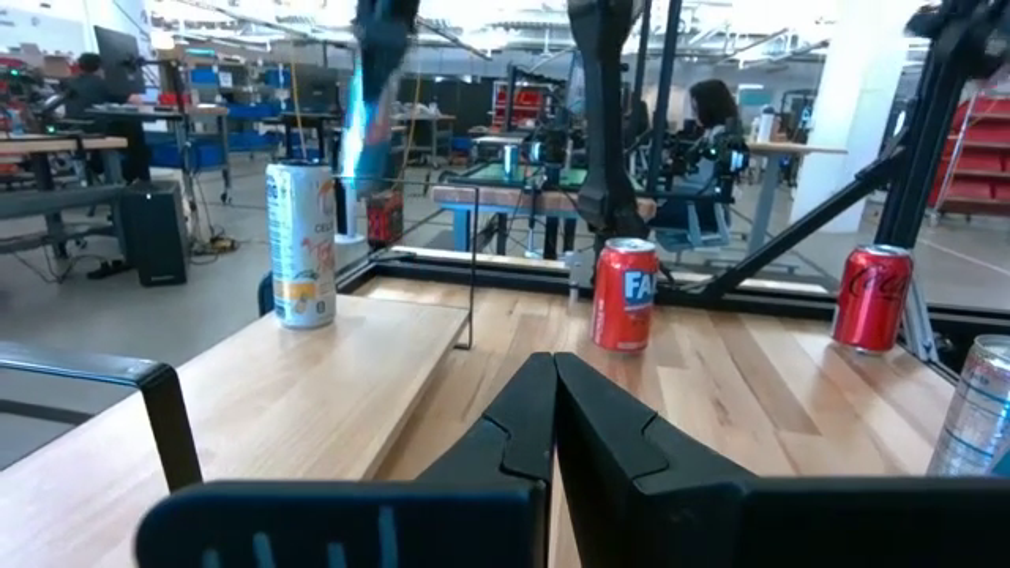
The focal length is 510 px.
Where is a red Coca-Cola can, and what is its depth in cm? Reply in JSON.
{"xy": [878, 265], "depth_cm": 58.2}
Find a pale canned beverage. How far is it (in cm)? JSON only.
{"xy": [300, 180], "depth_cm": 44.4}
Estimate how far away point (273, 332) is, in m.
0.482
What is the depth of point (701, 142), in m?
2.229
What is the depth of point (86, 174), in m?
3.329
